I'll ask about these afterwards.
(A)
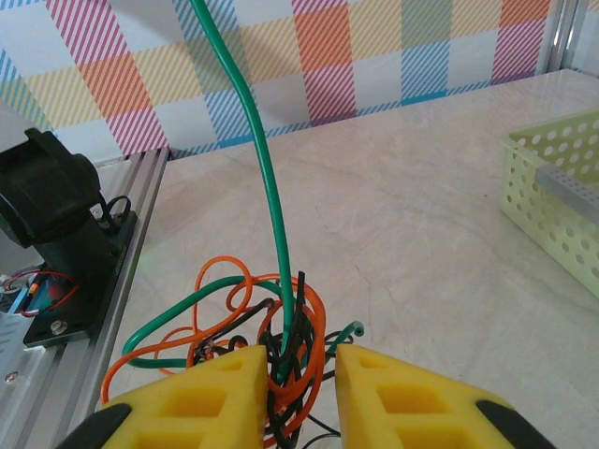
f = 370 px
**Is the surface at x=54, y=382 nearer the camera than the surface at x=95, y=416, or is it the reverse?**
surface at x=95, y=416

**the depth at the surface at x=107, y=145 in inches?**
25.5

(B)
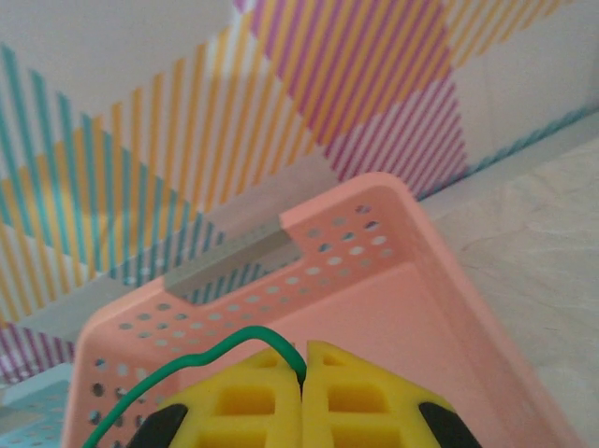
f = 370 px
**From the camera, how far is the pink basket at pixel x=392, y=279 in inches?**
9.2

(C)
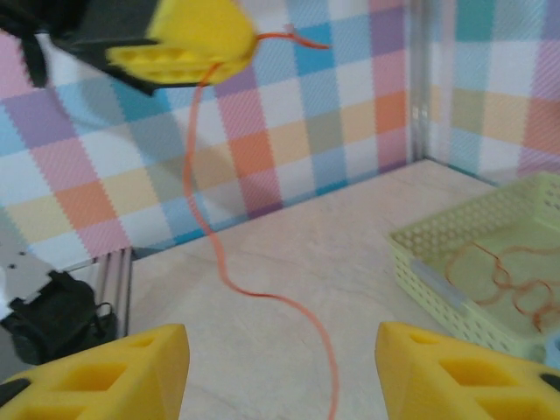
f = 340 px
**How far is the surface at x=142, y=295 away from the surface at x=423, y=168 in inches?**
25.4

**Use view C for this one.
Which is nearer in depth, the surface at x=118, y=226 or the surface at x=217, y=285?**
surface at x=217, y=285

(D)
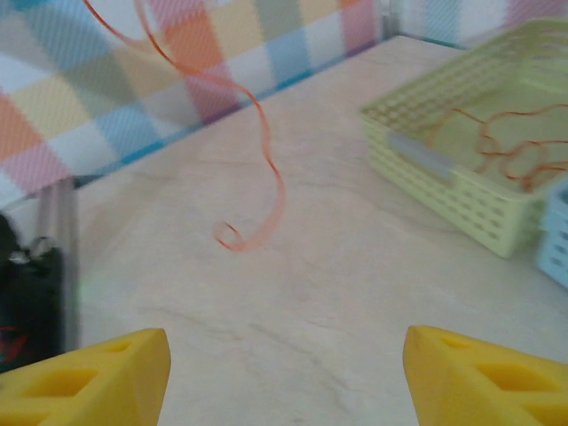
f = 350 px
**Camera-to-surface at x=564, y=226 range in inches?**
9.5

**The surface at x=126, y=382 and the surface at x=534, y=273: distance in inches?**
13.1

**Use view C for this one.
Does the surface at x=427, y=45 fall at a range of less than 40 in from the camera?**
Yes.

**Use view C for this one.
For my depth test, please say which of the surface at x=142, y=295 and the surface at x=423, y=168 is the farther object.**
surface at x=423, y=168

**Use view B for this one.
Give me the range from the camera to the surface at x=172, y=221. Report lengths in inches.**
9.4

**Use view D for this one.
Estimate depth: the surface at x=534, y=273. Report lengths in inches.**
11.5

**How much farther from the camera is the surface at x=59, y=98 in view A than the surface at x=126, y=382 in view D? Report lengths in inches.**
20.5

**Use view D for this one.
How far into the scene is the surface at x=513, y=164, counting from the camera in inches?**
14.9

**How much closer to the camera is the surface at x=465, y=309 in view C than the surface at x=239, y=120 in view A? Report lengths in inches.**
12.6

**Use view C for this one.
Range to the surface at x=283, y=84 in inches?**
27.5

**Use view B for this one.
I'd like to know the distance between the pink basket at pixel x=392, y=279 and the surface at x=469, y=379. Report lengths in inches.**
2.7

